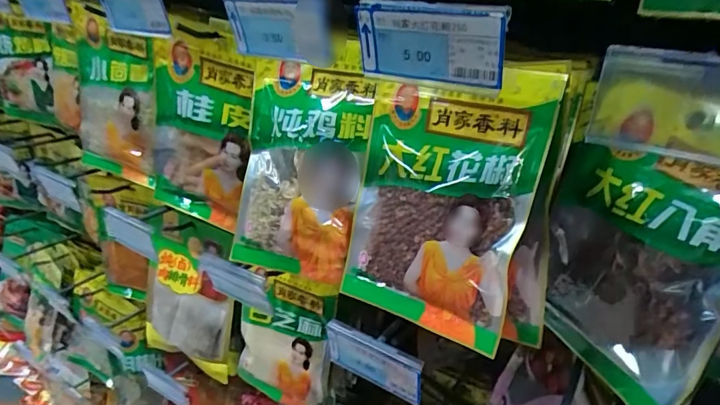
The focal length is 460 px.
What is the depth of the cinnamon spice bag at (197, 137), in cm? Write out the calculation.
Edge pixels: (204, 23), (202, 219)
Physical size ~ 20.3 cm
Apparent size = sqrt((204 - 202)**2 + (219 - 23)**2) = 196 px
Depth = focal length * physical size / apparent size = 460 * 20.3 / 196 = 47.6 cm
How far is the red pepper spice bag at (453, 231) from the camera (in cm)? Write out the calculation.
Edge pixels: (506, 68), (436, 334)
Physical size ~ 18.6 cm
Apparent size = sqrt((506 - 436)**2 + (334 - 68)**2) = 275 px
Depth = focal length * physical size / apparent size = 460 * 18.6 / 275 = 31.1 cm
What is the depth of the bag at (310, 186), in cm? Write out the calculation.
Edge pixels: (339, 62), (310, 279)
Physical size ~ 17.6 cm
Apparent size = sqrt((339 - 310)**2 + (279 - 62)**2) = 219 px
Depth = focal length * physical size / apparent size = 460 * 17.6 / 219 = 37.0 cm
